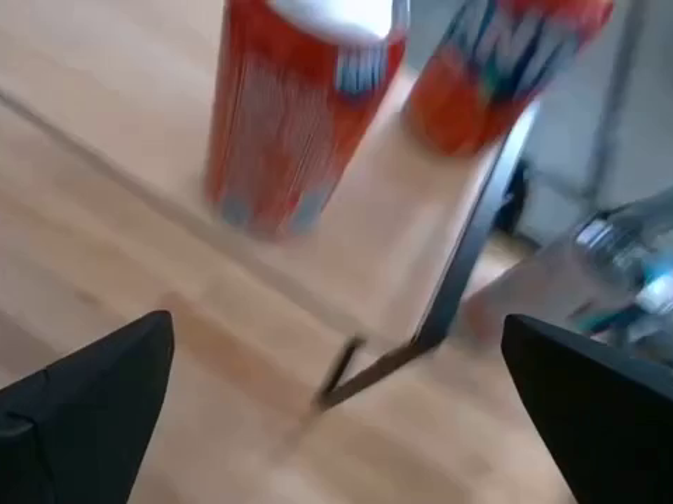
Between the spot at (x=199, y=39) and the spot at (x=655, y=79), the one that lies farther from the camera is the spot at (x=655, y=79).
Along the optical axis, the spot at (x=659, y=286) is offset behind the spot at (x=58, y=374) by 24 cm.
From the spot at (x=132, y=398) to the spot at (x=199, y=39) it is 27 cm.
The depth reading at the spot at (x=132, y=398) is 8 cm.
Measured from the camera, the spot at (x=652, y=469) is 7 cm away.
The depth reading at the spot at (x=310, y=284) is 23 cm.
